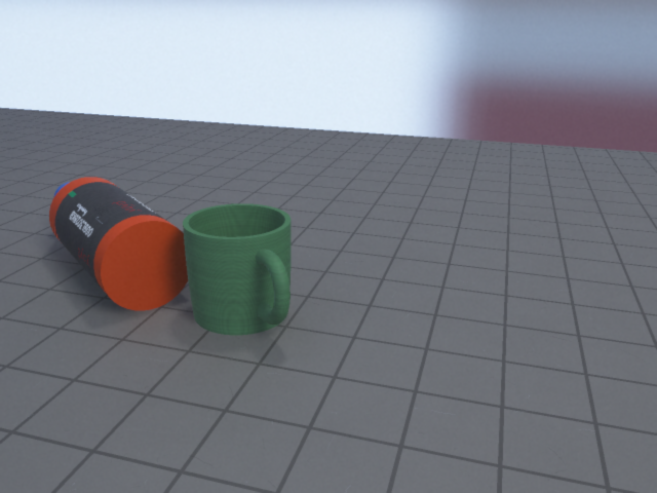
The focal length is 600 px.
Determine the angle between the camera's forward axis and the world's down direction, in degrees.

68

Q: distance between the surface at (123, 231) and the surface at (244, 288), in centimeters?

9.2

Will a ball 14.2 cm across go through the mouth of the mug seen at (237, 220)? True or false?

false

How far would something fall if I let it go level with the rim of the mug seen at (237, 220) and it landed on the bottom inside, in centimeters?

6.7

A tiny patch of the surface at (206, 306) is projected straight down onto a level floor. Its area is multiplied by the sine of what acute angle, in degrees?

4

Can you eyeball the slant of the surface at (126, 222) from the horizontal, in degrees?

15

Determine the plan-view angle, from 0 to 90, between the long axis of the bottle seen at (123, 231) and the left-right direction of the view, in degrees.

53

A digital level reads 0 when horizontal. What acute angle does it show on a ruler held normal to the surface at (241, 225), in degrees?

0

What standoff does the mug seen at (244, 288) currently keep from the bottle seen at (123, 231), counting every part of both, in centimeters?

0.8

